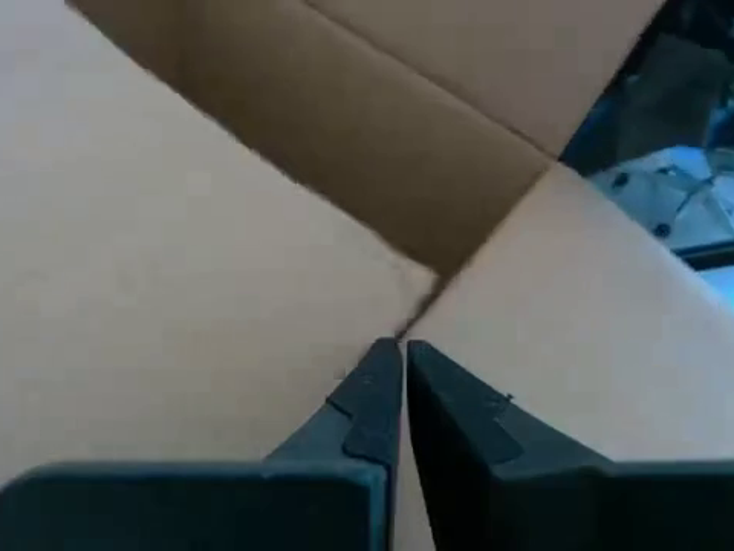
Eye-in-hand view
From where the picture was taken, the surface at <288, 452> is about 60 mm away.
The z-distance from the camera to the surface at <643, 473> is 35 mm.
The camera depth at the surface at <685, 32> is 219 mm.
The Euclidean distance from the surface at <428, 348> to the surface at <332, 406> measures 31 mm.
